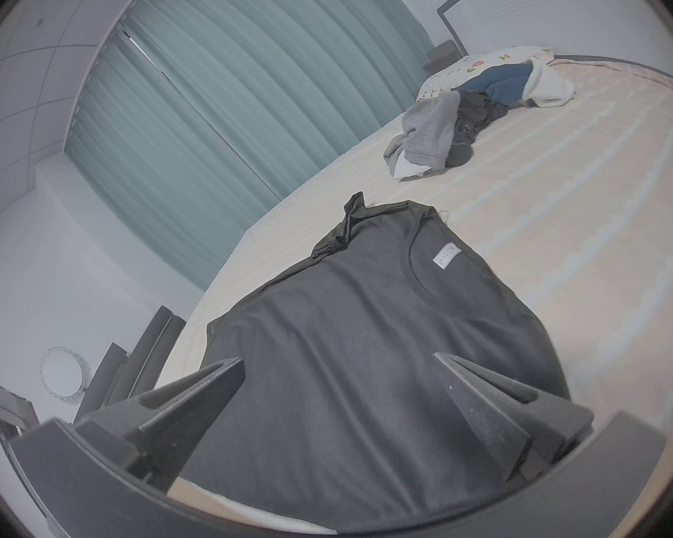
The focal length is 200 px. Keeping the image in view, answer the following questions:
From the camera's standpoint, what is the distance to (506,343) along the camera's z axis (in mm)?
128

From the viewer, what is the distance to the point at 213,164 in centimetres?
141.6

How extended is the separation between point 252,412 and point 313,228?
1.486 feet

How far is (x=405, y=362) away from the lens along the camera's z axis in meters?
0.175

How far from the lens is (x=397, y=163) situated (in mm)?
416

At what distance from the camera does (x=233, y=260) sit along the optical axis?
3.449 ft

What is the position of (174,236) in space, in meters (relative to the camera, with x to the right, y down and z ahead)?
(-1.737, -0.326, 1.813)

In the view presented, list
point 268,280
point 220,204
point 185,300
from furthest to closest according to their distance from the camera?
1. point 185,300
2. point 220,204
3. point 268,280

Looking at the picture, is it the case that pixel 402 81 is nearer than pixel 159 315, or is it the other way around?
pixel 402 81

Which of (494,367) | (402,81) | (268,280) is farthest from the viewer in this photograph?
(402,81)

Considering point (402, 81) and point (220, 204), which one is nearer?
point (402, 81)

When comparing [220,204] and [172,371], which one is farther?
[220,204]

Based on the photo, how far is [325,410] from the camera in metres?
0.187

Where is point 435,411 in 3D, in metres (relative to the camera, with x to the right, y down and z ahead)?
(0.077, 0.111, 0.131)

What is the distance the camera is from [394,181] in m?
0.448

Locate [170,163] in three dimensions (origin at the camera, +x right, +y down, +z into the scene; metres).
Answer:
(-1.475, -0.922, 1.342)

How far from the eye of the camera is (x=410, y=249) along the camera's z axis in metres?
0.265

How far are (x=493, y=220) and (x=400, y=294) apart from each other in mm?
150

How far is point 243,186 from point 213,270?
1167mm

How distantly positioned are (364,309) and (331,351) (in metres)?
0.065

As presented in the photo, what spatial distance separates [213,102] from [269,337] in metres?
1.745

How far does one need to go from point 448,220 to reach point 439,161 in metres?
0.146

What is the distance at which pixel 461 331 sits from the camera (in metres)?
0.160
